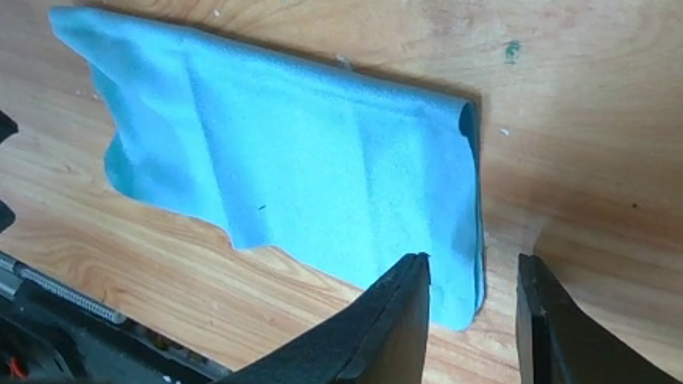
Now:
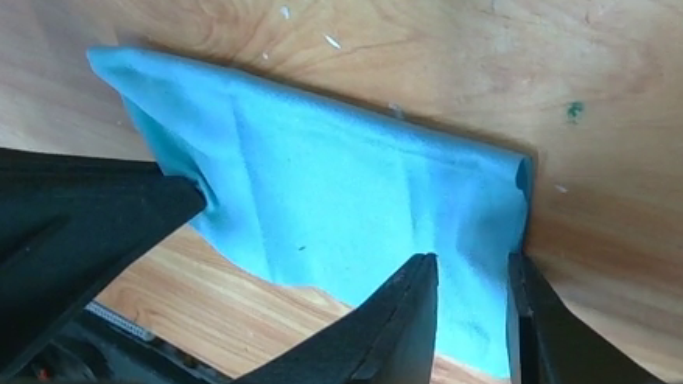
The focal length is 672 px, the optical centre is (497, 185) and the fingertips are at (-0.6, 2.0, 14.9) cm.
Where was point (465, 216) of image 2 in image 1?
[416, 166]
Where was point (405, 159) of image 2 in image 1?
[355, 110]
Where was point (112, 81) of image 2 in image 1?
[71, 42]
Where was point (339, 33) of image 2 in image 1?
out of view
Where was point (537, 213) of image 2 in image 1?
[483, 159]
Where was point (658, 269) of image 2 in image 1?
[599, 209]
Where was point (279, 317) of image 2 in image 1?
[242, 287]
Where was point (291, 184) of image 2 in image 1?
[248, 142]
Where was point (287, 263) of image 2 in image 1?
[247, 224]
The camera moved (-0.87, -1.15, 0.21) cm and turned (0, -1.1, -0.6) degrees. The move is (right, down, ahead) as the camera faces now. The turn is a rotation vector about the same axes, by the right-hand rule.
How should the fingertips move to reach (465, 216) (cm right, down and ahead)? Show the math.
Same point in image 1: (416, 166)
Lens distortion: small
With the camera's turn undone = (416, 166) rotated by (0, 1.1, 0.6) degrees = (429, 165)
Disparity in y = 165 − 216 = -51 px
Pixels from centre = 165 − 185 = -20 px
Depth = (focal length × move down − pixels from centre × move ahead) / disparity = (672 × (-1.15) − (-20) × 0.21) / (-51) = (-772.8 − (-4.2)) / (-51) = -768.6 / (-51) = 15.1 cm
Right of the camera = (x − centre x) × depth / focal length = (465 − 497) × 15.1 / 672 = -0.7 cm
Down from the camera = (y − centre y) × depth / focal length = (216 − 185) × 15.1 / 672 = 0.7 cm
Offset = (right, down, depth) − fingertips = (-0.7, 0.7, 15.1) − (-0.6, 2.0, 14.9) = (-0.1, -1.3, 0.2) cm
If I closed now, would that point be between the fingertips? maybe
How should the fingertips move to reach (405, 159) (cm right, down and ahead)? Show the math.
Same point in image 1: (355, 110)
Lens distortion: small
With the camera's turn undone = (355, 110) rotated by (0, 1.1, 0.6) degrees = (369, 109)
Disparity in y = 109 − 159 = -50 px
Pixels from centre = 109 − 185 = -76 px
Depth = (focal length × move down − pixels from centre × move ahead) / disparity = (672 × (-1.15) − (-76) × 0.21) / (-50) = (-772.8 − (-15.96)) / (-50) = -756.84 / (-50) = 15.1 cm
Right of the camera = (x − centre x) × depth / focal length = (405 − 497) × 15.1 / 672 = -2.1 cm
Down from the camera = (y − centre y) × depth / focal length = (159 − 185) × 15.1 / 672 = -0.6 cm
Offset = (right, down, depth) − fingertips = (-2.1, -0.6, 15.1) − (-0.6, 2.0, 14.9) = (-1.5, -2.6, 0.2) cm
If I closed now, would that point be between the fingertips? no
